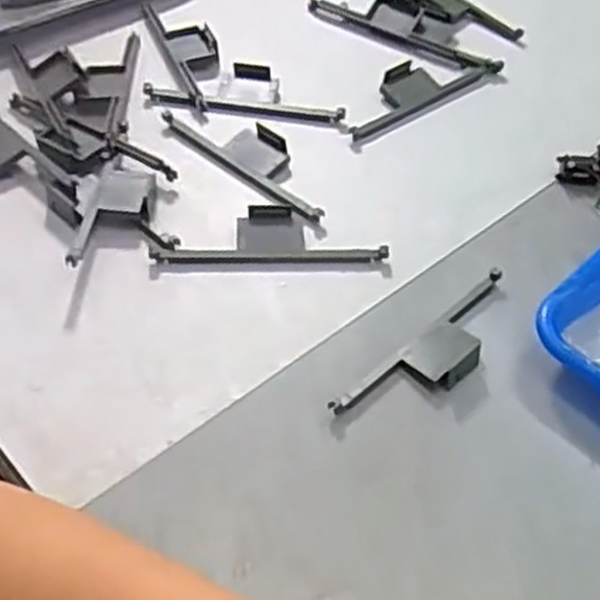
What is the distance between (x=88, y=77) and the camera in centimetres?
57.2

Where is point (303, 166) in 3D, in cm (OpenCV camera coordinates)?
(0.3, -8.9, 54.0)

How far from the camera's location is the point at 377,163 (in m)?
0.55

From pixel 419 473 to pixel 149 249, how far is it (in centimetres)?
20.7

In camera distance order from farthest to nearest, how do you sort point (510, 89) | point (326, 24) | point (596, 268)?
1. point (326, 24)
2. point (510, 89)
3. point (596, 268)

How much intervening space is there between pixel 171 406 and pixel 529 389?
0.631 ft

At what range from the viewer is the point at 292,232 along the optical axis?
0.49 metres

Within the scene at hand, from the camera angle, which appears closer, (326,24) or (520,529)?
(520,529)

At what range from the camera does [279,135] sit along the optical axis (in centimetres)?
53.6

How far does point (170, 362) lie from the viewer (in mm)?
432

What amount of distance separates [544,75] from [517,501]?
376 millimetres

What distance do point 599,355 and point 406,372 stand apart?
0.358 ft

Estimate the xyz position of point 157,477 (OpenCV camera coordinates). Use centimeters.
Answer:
(-6.8, 8.6, 38.7)

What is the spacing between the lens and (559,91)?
60.5cm

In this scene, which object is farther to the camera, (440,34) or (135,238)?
(440,34)

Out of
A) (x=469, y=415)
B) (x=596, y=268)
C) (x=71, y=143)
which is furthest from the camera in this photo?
(x=71, y=143)

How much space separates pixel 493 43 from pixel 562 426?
37.4 cm

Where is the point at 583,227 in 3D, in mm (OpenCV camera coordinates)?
(185, -48, 509)

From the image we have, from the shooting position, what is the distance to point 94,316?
1.492 feet

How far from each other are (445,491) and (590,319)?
0.14m

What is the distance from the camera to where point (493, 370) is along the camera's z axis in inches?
16.95

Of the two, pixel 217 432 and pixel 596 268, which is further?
pixel 596 268

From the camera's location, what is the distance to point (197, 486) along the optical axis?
380 mm
